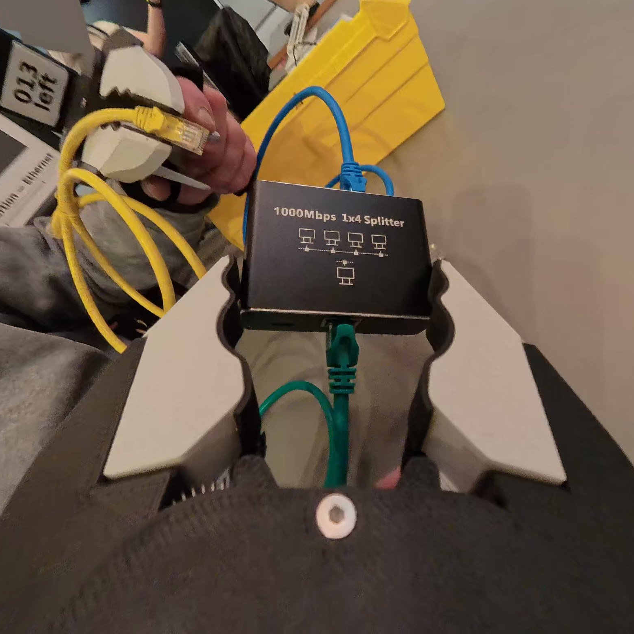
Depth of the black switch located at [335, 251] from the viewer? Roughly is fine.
14 centimetres, roughly.
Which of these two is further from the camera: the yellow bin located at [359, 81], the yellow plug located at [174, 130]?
It would be the yellow bin.
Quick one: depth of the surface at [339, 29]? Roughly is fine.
41 centimetres.
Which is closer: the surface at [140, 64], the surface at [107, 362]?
Looks like the surface at [140, 64].
